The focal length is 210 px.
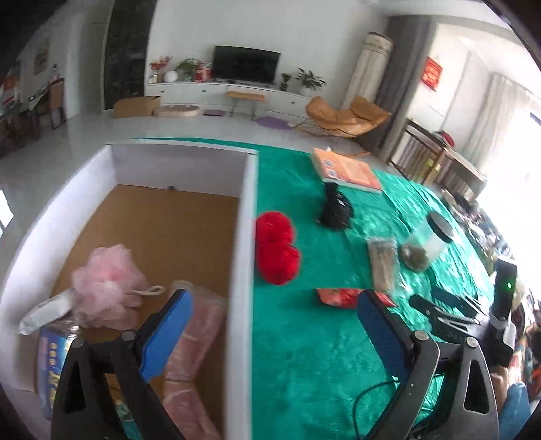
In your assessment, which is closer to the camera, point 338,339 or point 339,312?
point 338,339

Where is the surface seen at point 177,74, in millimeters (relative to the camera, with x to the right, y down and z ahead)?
(-1306, -2154, 2009)

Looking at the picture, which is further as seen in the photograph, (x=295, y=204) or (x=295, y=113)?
(x=295, y=113)

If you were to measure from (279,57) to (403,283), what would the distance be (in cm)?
295.5

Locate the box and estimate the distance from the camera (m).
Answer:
(245, 237), 0.197 m

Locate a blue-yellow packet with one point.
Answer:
(47, 366)

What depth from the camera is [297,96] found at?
2375 mm

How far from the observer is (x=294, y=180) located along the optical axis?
0.48 m

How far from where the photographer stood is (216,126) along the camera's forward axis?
6.640 feet

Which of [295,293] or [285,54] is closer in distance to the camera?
[295,293]

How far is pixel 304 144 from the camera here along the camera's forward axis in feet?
6.84

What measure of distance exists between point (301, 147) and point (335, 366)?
6.876 ft

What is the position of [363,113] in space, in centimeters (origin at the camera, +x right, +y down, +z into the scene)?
(105.5, -139.6, 197.6)

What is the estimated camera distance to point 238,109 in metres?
2.40

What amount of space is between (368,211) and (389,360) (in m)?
0.45

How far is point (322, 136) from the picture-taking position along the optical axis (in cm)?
236.0

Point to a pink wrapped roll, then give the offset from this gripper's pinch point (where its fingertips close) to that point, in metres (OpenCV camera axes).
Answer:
[200, 338], offset (-0.082, 0.084, 0.073)

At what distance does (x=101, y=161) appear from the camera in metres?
0.28

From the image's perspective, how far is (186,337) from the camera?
0.658ft

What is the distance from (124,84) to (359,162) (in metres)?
3.32

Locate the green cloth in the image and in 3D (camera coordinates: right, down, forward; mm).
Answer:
[304,355], at (39, 150, 222)
